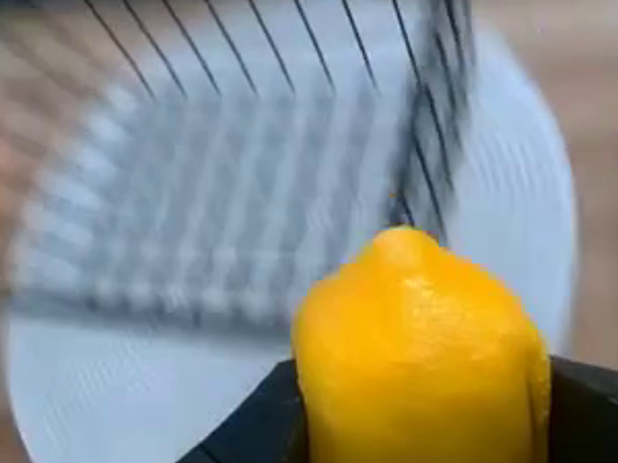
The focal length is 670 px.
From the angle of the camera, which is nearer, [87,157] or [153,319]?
[153,319]

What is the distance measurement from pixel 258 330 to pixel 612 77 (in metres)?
0.243

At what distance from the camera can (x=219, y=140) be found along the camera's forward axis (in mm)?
462

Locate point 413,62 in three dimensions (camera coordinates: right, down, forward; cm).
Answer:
(6.5, -10.3, 41.5)

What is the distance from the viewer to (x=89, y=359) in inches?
17.19

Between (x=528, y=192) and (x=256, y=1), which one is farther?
(x=256, y=1)

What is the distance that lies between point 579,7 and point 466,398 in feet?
1.194

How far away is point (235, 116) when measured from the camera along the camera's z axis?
0.464 metres

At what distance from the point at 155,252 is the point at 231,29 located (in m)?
0.175

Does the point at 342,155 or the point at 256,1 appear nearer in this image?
the point at 342,155

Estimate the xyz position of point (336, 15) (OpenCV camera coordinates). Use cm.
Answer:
(2.0, -14.5, 46.1)

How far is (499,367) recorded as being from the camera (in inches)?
3.40

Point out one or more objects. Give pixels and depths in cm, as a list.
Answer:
- yellow lemon [417,414]: 8.4 cm

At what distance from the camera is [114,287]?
451mm

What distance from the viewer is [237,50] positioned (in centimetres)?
48.8

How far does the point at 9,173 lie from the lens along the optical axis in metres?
0.553

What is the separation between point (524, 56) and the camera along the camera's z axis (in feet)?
1.273
